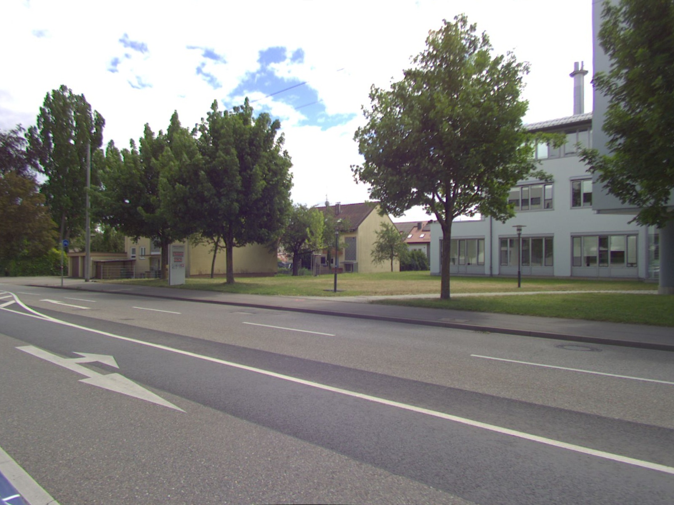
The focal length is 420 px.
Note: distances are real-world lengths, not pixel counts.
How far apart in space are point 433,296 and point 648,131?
8433 mm

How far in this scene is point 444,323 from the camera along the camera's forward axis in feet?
36.4

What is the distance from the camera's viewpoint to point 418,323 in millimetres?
11474

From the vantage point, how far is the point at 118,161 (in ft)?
93.4

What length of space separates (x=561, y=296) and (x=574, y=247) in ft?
55.4

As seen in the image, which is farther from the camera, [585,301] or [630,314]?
[585,301]

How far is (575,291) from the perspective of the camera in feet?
58.2

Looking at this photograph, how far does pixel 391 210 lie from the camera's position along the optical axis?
56.6ft

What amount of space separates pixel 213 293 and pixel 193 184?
545 centimetres

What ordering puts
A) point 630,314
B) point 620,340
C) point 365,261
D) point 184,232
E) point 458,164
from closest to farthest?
point 620,340
point 630,314
point 458,164
point 184,232
point 365,261

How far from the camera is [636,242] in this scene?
2844 cm

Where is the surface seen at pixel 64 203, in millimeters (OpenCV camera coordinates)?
(-41446, -7198, 61401)

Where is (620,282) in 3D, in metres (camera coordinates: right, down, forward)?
(15.08, 1.55, 23.44)

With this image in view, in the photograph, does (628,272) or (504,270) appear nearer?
(628,272)

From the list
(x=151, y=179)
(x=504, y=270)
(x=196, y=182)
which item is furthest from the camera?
(x=504, y=270)

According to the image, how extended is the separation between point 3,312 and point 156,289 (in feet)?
35.5

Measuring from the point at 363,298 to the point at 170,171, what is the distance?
12.3 metres

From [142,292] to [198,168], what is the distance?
7.00 m

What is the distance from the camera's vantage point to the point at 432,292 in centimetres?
1903

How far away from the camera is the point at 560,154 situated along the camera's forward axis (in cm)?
3095

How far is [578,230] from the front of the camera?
30.1 m

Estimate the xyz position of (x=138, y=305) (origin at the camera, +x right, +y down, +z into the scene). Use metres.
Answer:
(-7.39, 1.93, 15.20)

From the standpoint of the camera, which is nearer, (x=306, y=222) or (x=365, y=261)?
(x=306, y=222)
